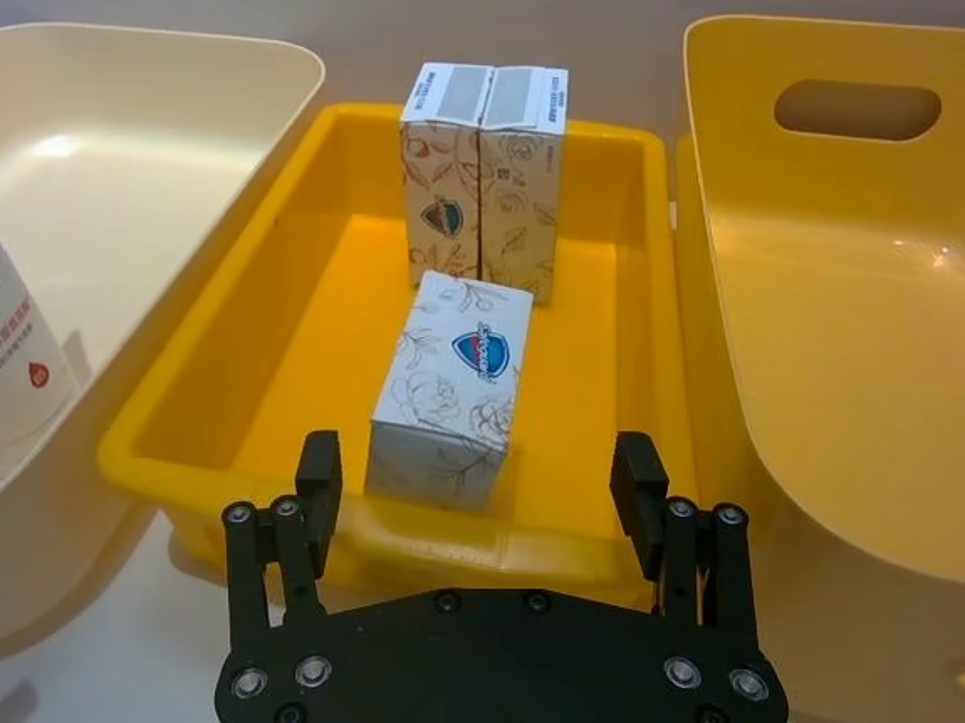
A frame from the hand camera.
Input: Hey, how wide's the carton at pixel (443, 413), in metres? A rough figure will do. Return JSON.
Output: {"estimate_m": 0.03}
